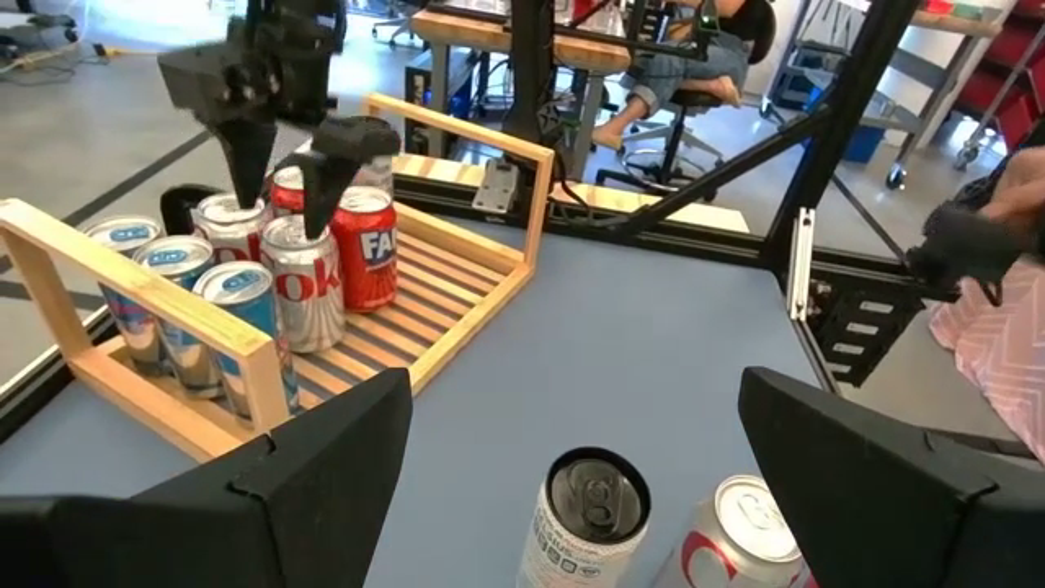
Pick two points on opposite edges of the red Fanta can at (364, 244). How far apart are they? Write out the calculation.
Real size: about 12.7 cm
Opposite edges: (364, 187), (364, 311)
Size in the image = 311 - 187 = 124 px
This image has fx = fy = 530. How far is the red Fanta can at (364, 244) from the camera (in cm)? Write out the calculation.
Depth = focal length * real size / size in the image = 530 * 12.7 / 124 = 54.3 cm
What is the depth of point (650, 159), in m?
2.83
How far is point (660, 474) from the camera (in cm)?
47.6
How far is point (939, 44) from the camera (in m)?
3.30
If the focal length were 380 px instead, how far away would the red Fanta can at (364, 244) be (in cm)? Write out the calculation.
Depth = focal length * real size / size in the image = 380 * 12.7 / 124 = 38.9 cm
